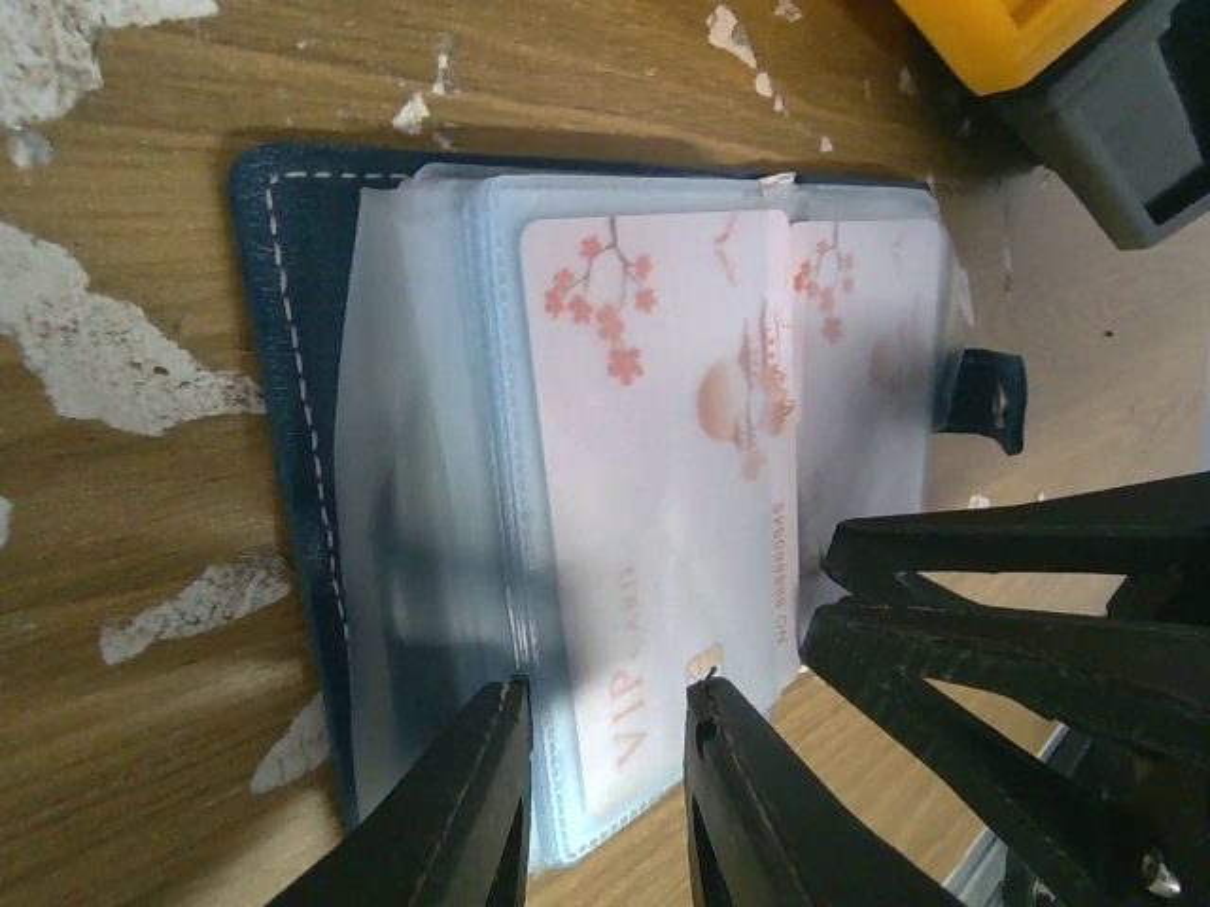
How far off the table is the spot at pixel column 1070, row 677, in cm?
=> 6.0 cm.
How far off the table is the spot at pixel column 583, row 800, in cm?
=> 1.5 cm.
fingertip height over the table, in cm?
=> 2.3 cm.
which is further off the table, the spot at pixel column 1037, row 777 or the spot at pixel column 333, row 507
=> The spot at pixel column 1037, row 777.
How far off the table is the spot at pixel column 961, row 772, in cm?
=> 4.3 cm.
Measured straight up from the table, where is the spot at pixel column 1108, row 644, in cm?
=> 6.3 cm.
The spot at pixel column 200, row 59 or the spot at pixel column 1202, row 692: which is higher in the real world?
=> The spot at pixel column 1202, row 692.
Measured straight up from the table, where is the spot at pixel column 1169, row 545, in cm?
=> 6.4 cm.
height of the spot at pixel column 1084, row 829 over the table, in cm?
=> 6.1 cm.
